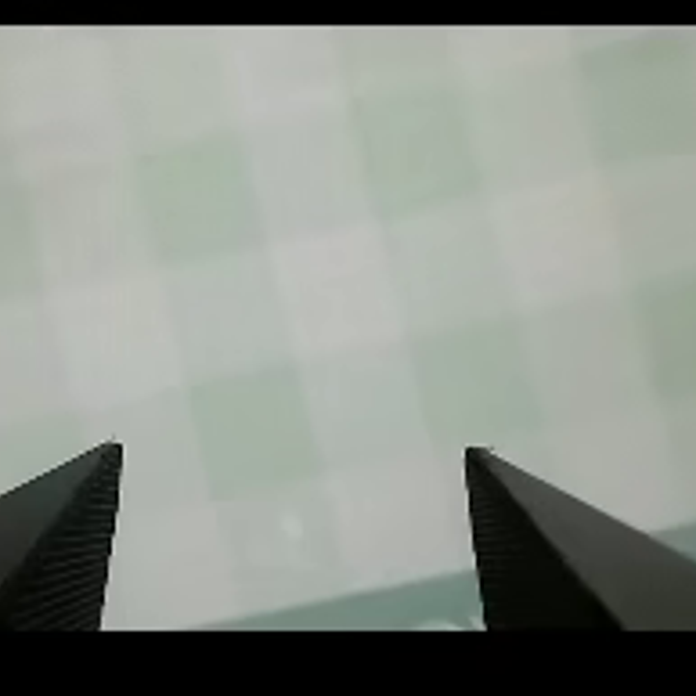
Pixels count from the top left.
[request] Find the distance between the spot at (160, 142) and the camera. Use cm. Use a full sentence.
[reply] The depth of the spot at (160, 142) is 29.0 cm.
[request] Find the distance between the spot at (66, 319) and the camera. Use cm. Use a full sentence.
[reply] The depth of the spot at (66, 319) is 29.1 cm.
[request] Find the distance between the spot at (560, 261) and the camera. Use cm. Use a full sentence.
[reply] The depth of the spot at (560, 261) is 29.4 cm.
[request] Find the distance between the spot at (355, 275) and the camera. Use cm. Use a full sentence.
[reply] The depth of the spot at (355, 275) is 29.3 cm.
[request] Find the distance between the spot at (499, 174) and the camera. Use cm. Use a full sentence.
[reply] The depth of the spot at (499, 174) is 29.2 cm.
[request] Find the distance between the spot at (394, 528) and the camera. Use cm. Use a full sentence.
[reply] The depth of the spot at (394, 528) is 29.5 cm.
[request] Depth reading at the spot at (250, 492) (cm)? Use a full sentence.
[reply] The distance from the camera to the spot at (250, 492) is 29.4 cm.
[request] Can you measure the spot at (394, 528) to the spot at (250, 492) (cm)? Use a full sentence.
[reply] Taking depth into account, the spot at (394, 528) and the spot at (250, 492) are 5.0 cm apart.
